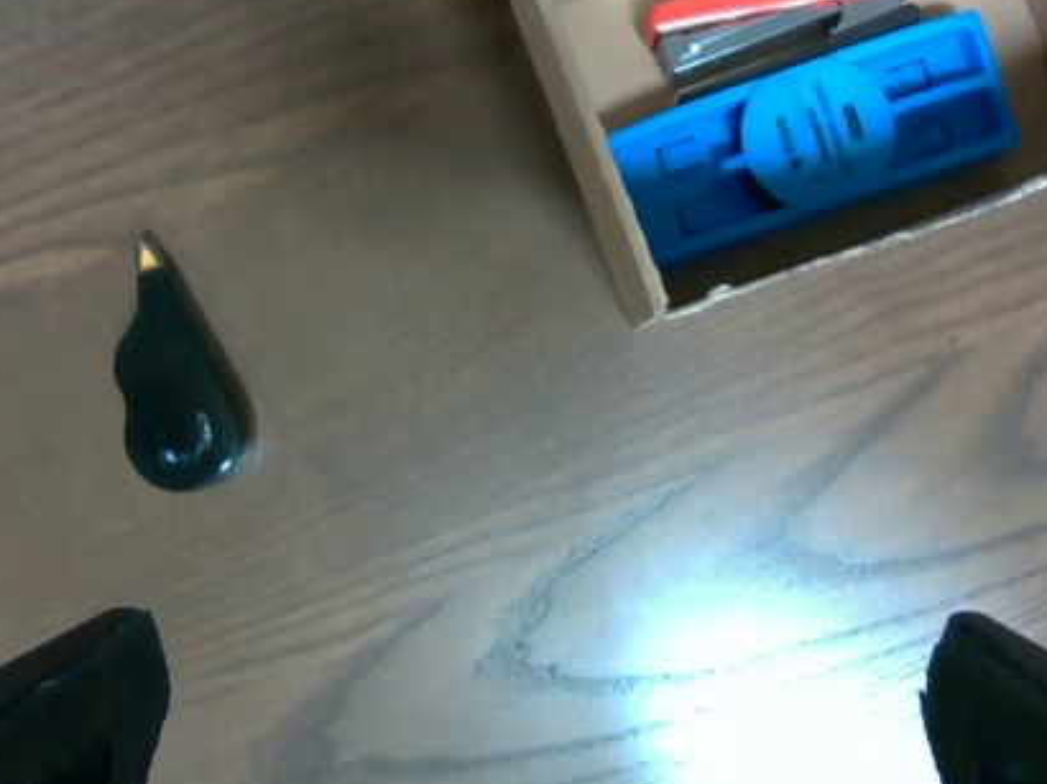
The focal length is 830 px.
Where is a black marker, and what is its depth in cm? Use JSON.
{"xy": [187, 430], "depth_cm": 31.0}
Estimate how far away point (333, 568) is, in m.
0.33
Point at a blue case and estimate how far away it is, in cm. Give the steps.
Location: (864, 121)
Opposite edges: (791, 66), (838, 207)
Apparent size = sqrt((838 - 791)**2 + (207 - 66)**2) = 149 px
Actual size ~ 5.2 cm
Distance = focal length * actual size / apparent size = 830 * 5.2 / 149 = 29.0 cm
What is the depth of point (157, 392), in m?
0.31
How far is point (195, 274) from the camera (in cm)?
33.0
